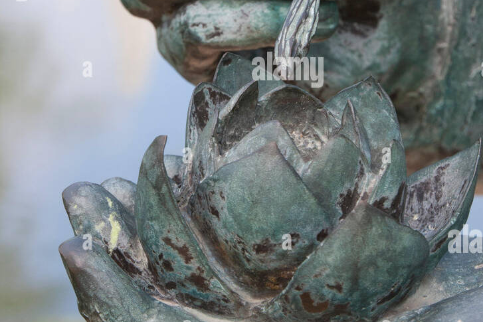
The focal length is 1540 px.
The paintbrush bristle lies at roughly 527 millimetres from the camera.
